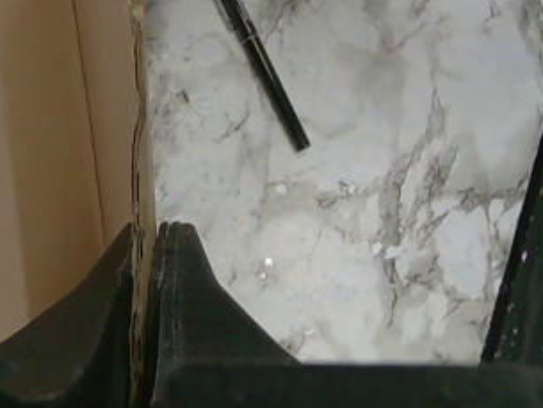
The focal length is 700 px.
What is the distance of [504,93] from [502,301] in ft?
0.464

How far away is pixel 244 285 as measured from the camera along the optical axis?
1.292 ft

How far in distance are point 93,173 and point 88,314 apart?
161mm

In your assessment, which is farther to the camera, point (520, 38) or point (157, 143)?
point (520, 38)

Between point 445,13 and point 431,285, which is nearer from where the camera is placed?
point 431,285

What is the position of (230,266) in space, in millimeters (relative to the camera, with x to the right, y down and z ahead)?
(-24, 34, 393)

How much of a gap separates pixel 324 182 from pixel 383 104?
7.0 cm

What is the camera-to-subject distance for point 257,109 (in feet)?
1.382

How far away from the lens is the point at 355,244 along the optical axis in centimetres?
42.4

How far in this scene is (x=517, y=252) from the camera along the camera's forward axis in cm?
46.3

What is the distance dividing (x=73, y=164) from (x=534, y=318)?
32.4 cm

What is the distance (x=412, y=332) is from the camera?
0.424 meters

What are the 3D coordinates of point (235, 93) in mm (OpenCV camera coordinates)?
(-22, -67, 419)

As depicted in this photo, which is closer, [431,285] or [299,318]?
[299,318]

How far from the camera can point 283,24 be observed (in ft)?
1.450

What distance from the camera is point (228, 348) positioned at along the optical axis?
3.27 inches

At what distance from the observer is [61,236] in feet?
0.787

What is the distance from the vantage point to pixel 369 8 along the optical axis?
468mm

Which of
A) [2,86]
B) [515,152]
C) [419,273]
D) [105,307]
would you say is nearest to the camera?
[105,307]

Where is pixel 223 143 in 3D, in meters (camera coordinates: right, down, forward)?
(-0.029, -0.036, 0.408)

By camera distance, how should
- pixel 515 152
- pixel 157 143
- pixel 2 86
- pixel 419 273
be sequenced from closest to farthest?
pixel 2 86, pixel 157 143, pixel 419 273, pixel 515 152

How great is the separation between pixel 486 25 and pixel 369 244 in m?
0.189

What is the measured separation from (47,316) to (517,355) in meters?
0.402
